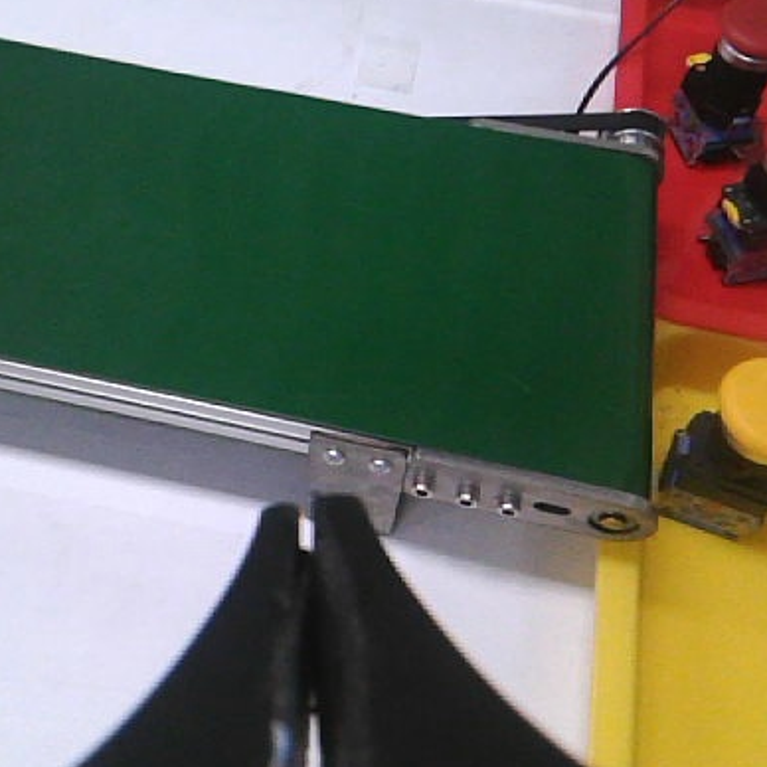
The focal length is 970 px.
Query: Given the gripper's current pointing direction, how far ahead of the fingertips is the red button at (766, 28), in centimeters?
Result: 34.2
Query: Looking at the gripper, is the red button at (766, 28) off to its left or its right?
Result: right
